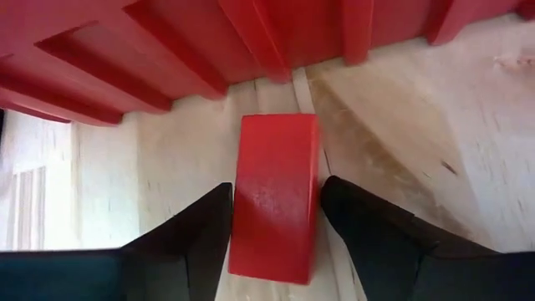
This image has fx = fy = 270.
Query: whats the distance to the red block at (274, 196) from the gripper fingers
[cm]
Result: Around 1.1 centimetres.
